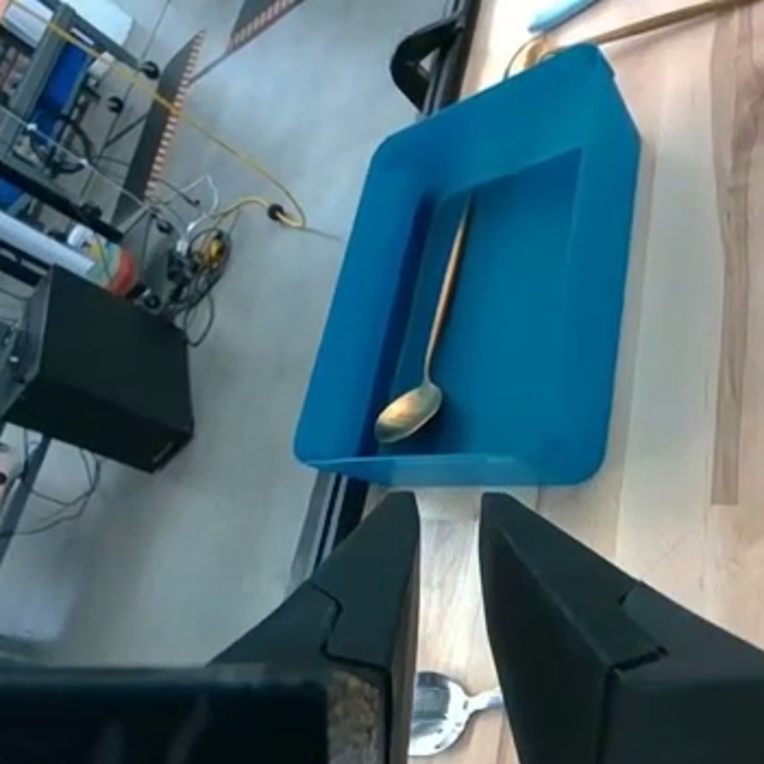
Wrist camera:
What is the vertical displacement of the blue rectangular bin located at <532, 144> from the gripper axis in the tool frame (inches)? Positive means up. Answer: 2.1
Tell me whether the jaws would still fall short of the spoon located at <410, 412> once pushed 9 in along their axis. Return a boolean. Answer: True
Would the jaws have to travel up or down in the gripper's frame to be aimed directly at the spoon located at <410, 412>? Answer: down
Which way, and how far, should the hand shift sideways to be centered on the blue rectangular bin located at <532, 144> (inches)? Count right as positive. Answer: 3.5
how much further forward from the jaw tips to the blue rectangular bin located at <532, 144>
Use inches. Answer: 16.2
